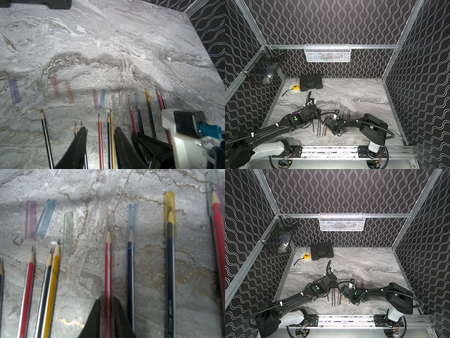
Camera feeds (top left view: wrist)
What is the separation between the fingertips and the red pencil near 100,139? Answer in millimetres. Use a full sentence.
The straight-line distance between the gripper tips and the red pencil near 100,139 is 131 mm.

